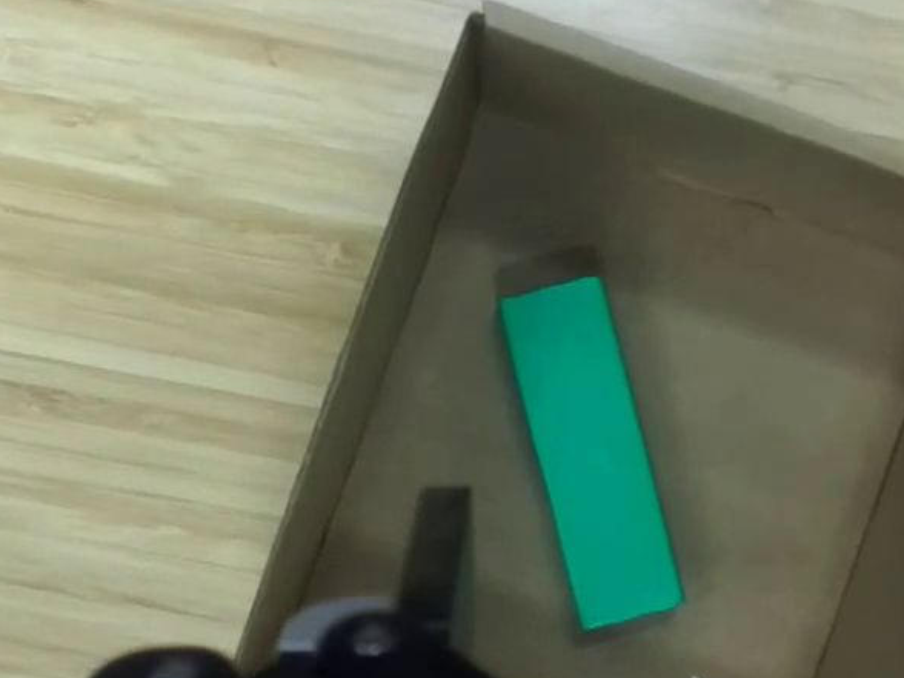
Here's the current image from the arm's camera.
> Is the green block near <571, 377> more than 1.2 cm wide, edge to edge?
Yes.
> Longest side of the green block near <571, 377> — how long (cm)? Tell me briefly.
I'd guess 9.0 cm.
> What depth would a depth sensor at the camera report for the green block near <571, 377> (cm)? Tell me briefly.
Roughly 29.4 cm from the viewpoint.
